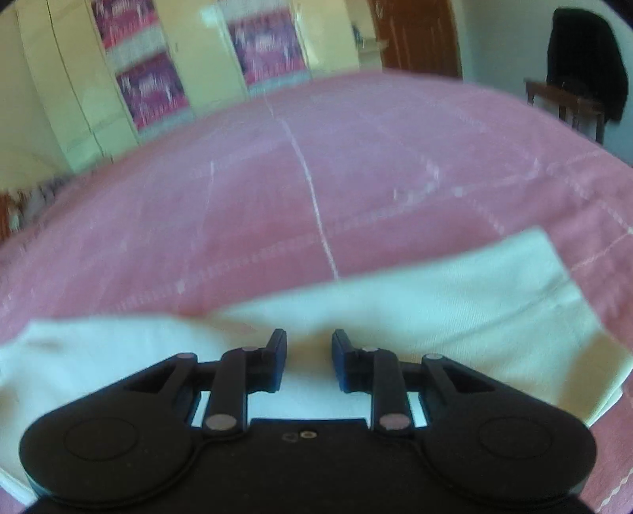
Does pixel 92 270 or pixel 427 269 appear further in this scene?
pixel 92 270

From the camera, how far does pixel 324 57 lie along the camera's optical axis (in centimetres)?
153.8

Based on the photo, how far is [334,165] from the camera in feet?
1.245

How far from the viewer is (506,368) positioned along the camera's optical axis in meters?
0.128

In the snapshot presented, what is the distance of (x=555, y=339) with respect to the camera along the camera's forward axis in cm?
12.7

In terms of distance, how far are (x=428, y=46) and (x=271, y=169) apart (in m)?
2.548

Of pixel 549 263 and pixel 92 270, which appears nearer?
pixel 549 263

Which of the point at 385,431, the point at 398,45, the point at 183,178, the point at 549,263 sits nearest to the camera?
the point at 385,431

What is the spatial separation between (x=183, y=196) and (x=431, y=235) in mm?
388

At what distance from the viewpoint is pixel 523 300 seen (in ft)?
0.505

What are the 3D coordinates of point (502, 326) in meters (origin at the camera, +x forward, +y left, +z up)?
(0.147, -0.114, -0.033)

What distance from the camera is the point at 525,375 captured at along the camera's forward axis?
121 millimetres

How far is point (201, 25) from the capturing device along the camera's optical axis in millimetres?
1233

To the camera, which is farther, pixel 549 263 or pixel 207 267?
pixel 207 267

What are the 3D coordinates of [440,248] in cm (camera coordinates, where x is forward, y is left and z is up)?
(22.1, -10.4, 1.8)

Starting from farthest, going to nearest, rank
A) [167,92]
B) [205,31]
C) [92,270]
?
[167,92] > [205,31] > [92,270]

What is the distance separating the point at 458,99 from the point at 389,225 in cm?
47.5

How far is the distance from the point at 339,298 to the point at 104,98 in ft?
6.829

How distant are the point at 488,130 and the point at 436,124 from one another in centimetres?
9.0

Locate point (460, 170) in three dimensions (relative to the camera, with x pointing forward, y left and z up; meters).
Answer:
(0.302, -0.176, 0.117)

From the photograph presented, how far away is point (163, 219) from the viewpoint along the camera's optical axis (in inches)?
16.12

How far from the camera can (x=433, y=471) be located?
4.1cm

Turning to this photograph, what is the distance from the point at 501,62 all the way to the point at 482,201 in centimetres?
254.4
